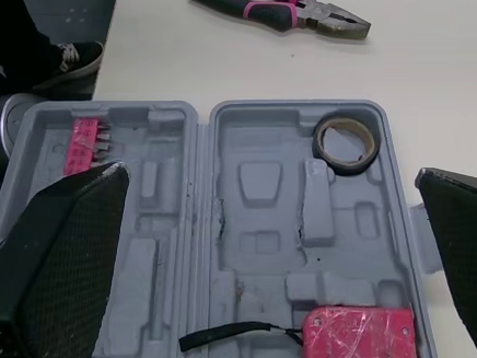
the black tape roll camera depth	0.275 metres
the black tape roll breadth	0.044 metres
estimated 3D distance, the pink-and-black pliers at [292, 9] to the black tape roll at [344, 168]	0.146 metres
the pink-and-black pliers depth estimate	0.347 metres
